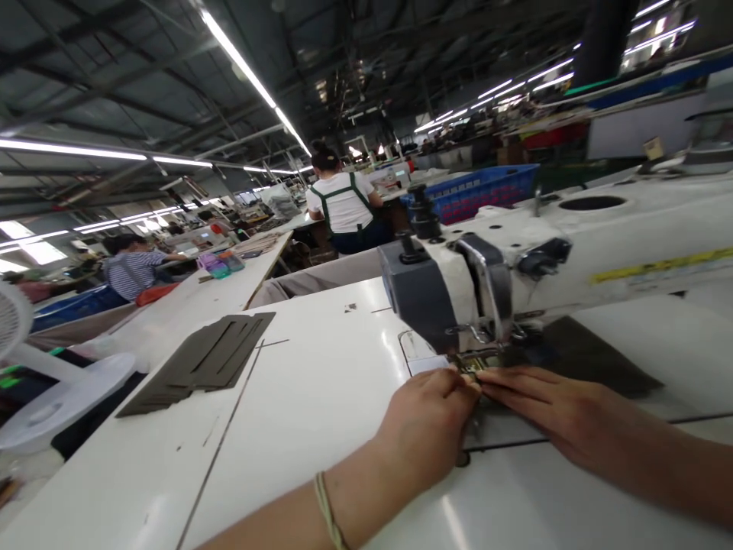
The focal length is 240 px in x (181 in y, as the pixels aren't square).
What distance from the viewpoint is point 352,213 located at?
4.528ft

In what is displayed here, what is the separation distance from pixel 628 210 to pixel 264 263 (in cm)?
124.8

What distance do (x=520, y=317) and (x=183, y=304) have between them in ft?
4.06

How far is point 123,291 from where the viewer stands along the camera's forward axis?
1.64m

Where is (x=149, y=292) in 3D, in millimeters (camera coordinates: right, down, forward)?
(-1129, 121, 1171)

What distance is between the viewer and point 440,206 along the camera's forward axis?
1.28 metres

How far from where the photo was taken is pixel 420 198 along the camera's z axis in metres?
1.56

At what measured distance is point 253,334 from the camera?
1.585 ft

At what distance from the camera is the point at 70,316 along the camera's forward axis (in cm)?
169.1

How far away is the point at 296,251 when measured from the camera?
1.83 meters

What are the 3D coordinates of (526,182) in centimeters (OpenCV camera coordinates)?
(89.1, -69.1, 139.4)

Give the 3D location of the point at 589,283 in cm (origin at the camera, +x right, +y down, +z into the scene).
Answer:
(13.4, 0.7, 15.3)

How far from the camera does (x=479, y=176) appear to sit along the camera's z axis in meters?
1.67

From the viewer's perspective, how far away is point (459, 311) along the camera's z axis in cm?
16.5
